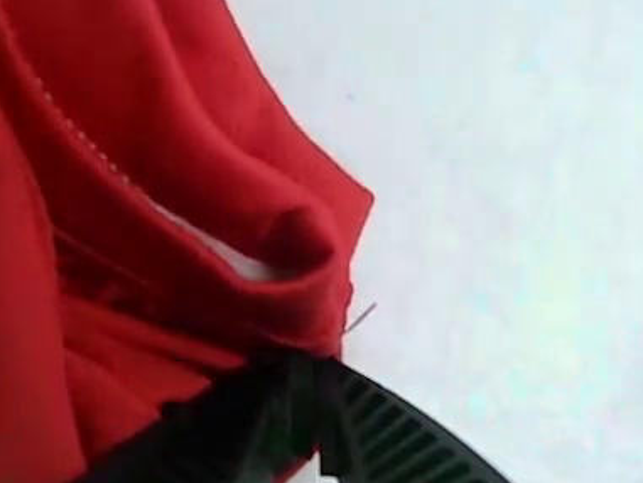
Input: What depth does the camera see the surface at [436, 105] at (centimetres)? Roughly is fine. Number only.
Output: 13
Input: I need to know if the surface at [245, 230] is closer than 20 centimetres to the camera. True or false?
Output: true
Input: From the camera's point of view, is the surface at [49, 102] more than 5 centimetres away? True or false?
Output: true
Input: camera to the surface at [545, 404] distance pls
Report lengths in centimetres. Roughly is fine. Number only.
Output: 13
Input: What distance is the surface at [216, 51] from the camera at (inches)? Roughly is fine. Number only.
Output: 5
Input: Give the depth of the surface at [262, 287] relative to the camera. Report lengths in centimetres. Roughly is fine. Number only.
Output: 12
